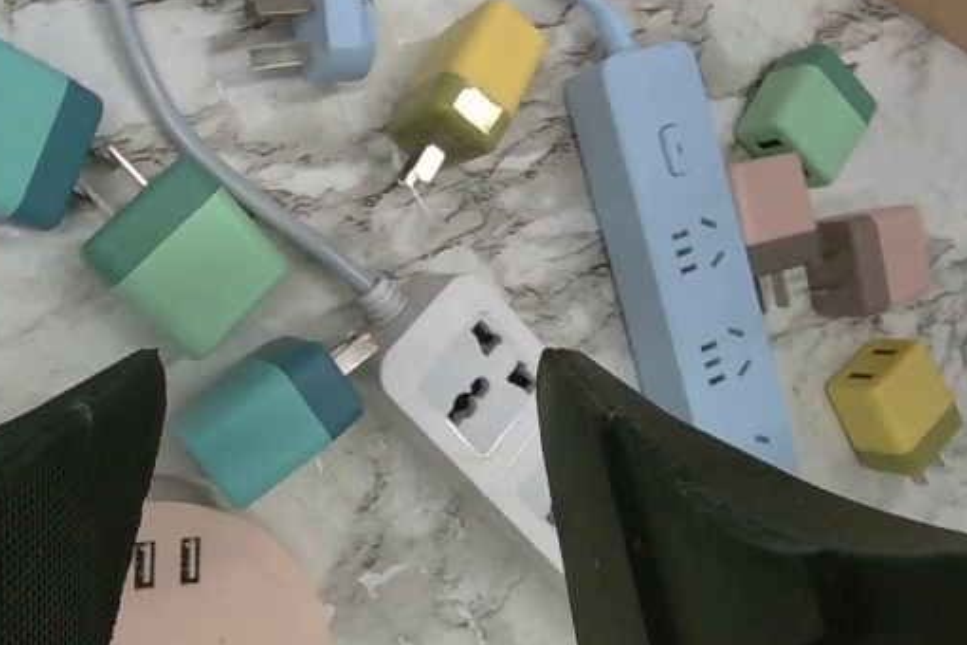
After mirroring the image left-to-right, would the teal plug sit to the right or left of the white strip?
right

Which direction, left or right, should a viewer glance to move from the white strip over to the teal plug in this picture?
left

